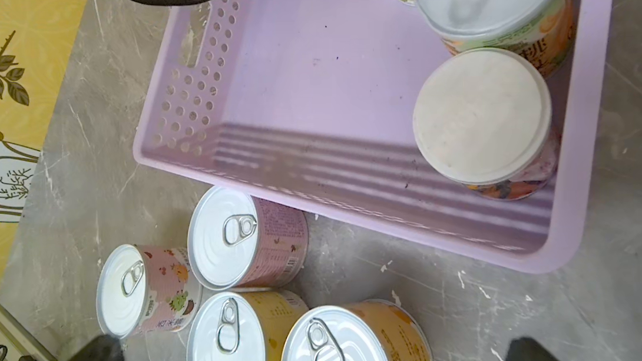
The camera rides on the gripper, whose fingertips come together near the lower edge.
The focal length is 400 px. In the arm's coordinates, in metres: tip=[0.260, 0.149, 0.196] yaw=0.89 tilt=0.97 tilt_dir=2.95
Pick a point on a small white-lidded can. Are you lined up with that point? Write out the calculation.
Small white-lidded can: pixel (249, 235)
Where the gripper would land if it went straight down: (487, 318)
Gap right in the image ≈ -0.142 m
Gap up in the image ≈ 0.047 m
Image right, in the arm's axes = (cos(yaw), sin(yaw)) = (cos(0.89), sin(0.89)) = (0.629, 0.777)
Image up, in the arm's axes = (-sin(yaw), cos(yaw)) = (-0.777, 0.629)
Move = gap right × image right + gap up × image up = -0.142 × (0.629, 0.777) + 0.047 × (-0.777, 0.629) = (-0.126, -0.081) m
Target = tip + move = (0.260, 0.149) + (-0.126, -0.081) = (0.134, 0.068) m
Distance to move = √((-0.126)² + (-0.081)²) = 0.150 m
Lined up (within 0.02 m)? 0.150 ≥ 0.02, so no
